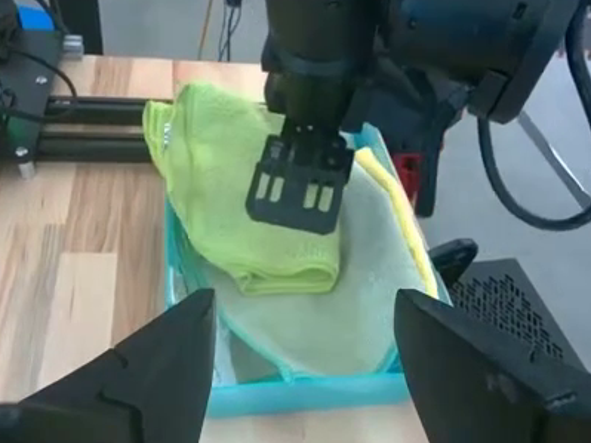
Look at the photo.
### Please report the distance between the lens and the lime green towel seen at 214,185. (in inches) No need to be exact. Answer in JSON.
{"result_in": 13}

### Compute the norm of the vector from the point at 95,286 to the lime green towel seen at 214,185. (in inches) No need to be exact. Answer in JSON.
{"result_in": 5}

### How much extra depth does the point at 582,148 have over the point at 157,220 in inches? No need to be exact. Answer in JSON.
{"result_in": 70}

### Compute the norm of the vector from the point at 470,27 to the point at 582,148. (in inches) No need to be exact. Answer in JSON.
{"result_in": 91}

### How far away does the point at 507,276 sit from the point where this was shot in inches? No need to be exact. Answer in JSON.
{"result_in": 32}

